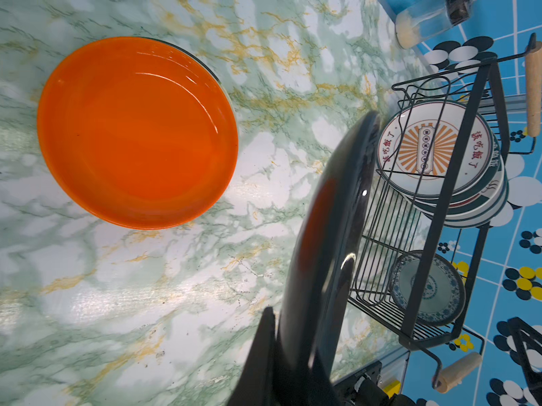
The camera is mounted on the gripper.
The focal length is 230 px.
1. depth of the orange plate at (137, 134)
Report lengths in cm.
Roughly 21.4 cm.
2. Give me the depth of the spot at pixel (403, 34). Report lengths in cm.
Roughly 42.3 cm.
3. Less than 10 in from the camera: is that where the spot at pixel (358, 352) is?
No.
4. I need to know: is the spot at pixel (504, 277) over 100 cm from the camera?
No.
